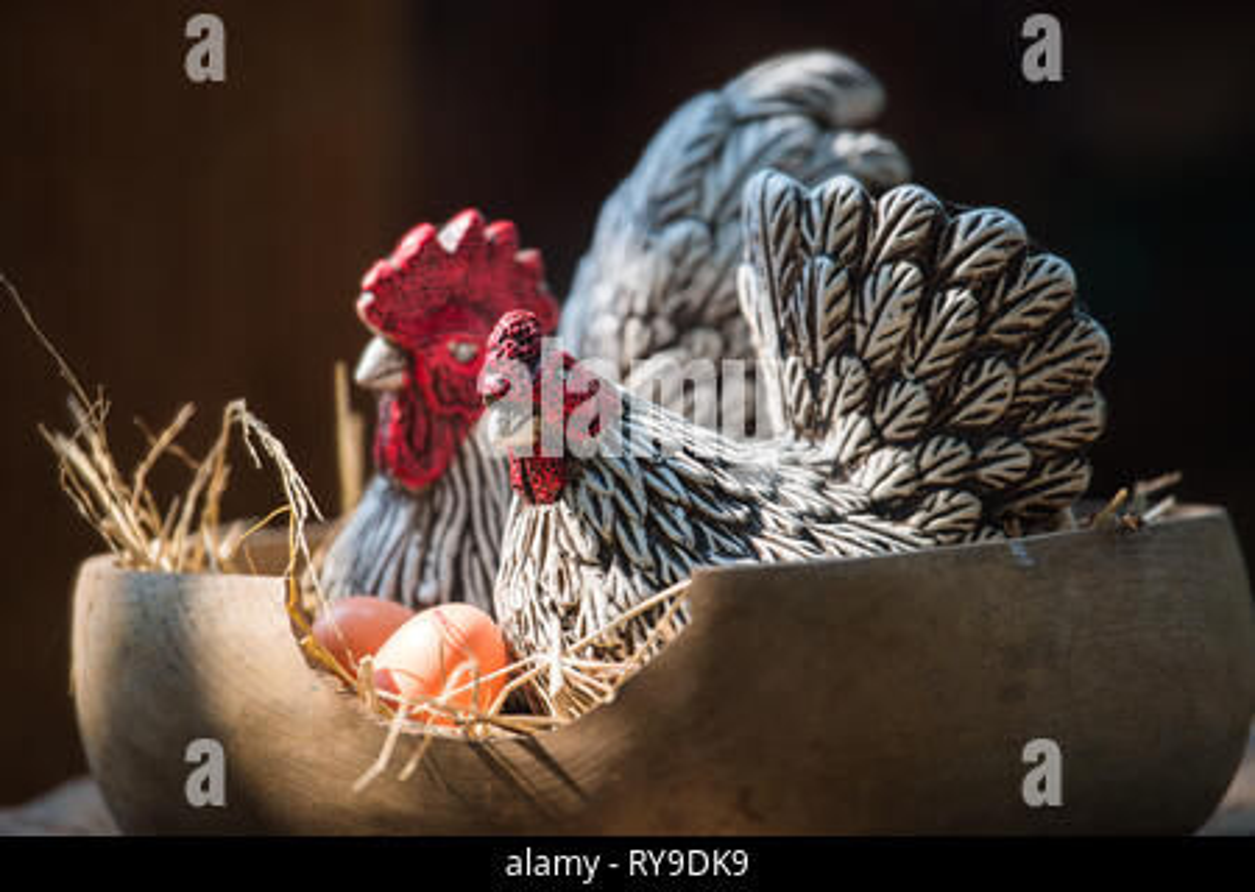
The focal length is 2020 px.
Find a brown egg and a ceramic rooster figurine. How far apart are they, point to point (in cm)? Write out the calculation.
Brown egg: pixel (444, 659), depth ≈ 78.6 cm
Ceramic rooster figurine: pixel (860, 408), depth ≈ 83.0 cm
Gap in the image plane ≈ 19.3 cm
Depth gap = 83.0 - 78.6 = 4.4 cm
Total distance = sqrt(gap in the image plane^2 + depth gap^2) = sqrt(19.3^2 + 4.4^2) = 19.8 cm
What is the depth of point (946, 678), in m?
0.72
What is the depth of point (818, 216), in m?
0.83
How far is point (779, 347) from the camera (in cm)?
86.7
